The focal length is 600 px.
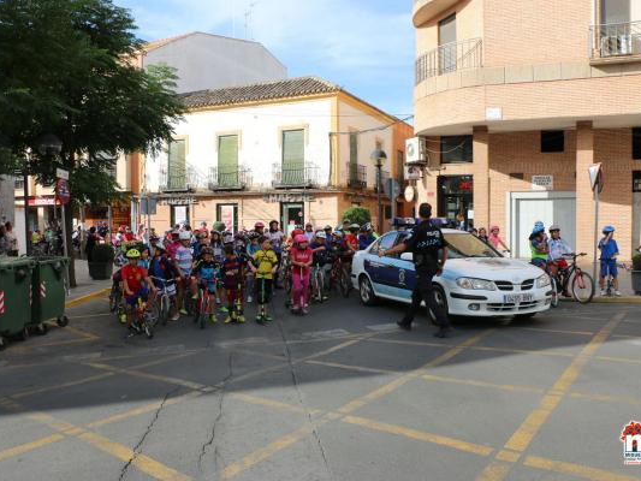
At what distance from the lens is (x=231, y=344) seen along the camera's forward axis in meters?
8.23

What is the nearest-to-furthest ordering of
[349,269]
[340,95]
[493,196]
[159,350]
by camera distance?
[159,350], [349,269], [493,196], [340,95]

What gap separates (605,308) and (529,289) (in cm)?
324

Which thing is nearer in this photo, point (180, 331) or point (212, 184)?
point (180, 331)

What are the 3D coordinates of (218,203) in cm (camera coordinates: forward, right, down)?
(3171, -540, -194)

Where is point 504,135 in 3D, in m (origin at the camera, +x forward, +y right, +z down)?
(20.36, 6.21, -3.55)

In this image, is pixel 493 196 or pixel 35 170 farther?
pixel 493 196

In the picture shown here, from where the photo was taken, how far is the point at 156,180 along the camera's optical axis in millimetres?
33437

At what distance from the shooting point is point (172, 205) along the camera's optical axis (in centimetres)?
3269

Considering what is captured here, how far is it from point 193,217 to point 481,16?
18869mm

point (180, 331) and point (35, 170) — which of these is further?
point (35, 170)

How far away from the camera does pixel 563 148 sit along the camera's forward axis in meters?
19.8

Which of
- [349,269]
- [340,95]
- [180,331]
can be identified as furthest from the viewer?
[340,95]

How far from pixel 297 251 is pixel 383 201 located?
79.4 feet

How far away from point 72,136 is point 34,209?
998 inches

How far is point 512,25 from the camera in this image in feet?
59.8

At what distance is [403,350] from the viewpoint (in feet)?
24.9

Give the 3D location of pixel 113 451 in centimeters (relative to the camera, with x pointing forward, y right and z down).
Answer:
(430, -148, 151)

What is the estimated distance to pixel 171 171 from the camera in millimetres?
32912

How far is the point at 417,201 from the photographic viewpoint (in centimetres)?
2346

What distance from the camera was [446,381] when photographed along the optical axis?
19.7ft

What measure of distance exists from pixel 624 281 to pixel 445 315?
8.89 meters

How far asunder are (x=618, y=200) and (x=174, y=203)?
2195 centimetres
